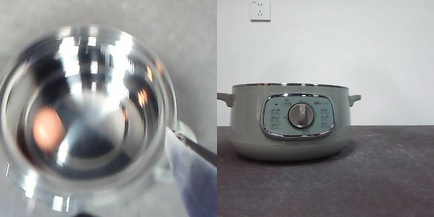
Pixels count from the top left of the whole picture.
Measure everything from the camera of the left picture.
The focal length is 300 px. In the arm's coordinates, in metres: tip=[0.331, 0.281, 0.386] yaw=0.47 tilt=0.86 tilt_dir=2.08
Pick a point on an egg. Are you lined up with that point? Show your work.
Egg: at (48, 127)
Going straight down, the gripper lands at: (88, 199)
Gap right in the picture ≈ -0.058 m
Gap up in the picture ≈ 0.104 m
Picture right, in the arm's axes = (cos(yaw), sin(yaw)) = (cos(0.47), sin(0.47)) = (0.892, 0.453)
Picture up, in the arm's axes = (-sin(yaw), cos(yaw)) = (-0.453, 0.892)
Move = gap right × picture right + gap up × picture up = -0.058 × (0.892, 0.453) + 0.104 × (-0.453, 0.892) = (-0.099, 0.066) m
Goal = tip + move = (0.331, 0.281) + (-0.099, 0.066) = (0.232, 0.347) m
Distance to move = √((-0.099)² + 0.066²) = 0.119 m
Lined up (within 0.02 m)? 0.119 ≥ 0.02, so no
